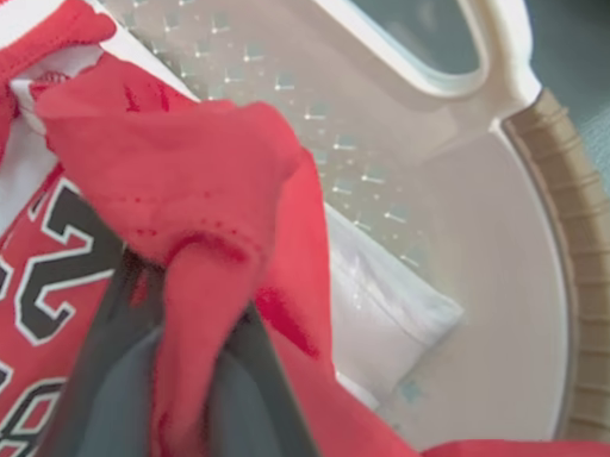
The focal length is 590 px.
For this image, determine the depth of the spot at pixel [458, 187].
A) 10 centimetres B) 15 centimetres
B
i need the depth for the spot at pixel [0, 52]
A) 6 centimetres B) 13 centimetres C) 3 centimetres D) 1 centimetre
B
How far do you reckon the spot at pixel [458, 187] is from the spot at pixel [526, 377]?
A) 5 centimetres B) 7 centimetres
A
